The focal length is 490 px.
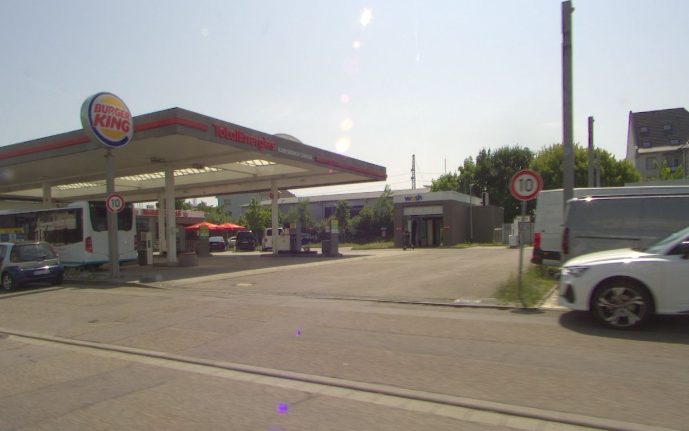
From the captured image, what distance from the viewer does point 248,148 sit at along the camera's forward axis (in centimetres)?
2082

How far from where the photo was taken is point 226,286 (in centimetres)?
1383

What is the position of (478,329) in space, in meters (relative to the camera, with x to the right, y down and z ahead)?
(2.06, 1.69, 7.63)

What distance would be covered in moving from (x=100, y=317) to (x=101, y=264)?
1603cm

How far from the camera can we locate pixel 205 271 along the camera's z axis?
766 inches

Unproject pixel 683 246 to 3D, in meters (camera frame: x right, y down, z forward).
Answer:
(4.65, 0.42, 7.09)

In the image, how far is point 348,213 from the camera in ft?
214

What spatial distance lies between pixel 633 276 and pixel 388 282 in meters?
7.43

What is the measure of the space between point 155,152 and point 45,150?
4.93m

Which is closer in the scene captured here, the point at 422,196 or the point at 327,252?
the point at 327,252

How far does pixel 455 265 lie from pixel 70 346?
16.1 m

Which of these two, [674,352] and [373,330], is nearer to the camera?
[674,352]

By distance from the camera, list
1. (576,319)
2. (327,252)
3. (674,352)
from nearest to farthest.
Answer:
(674,352)
(576,319)
(327,252)

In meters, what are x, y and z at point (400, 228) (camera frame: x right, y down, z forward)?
(4.87, 1.12, 43.70)

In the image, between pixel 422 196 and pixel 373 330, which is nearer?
pixel 373 330

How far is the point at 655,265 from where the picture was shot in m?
7.21

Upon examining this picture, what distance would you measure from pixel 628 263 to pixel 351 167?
22.5 meters

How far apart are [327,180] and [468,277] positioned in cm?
1968

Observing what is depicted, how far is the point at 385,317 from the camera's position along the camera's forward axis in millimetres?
8681

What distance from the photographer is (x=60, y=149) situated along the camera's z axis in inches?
814

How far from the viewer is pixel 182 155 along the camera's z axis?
22.6 metres

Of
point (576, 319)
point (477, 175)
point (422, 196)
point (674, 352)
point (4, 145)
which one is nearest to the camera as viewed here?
point (674, 352)

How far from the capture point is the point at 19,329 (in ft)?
27.9
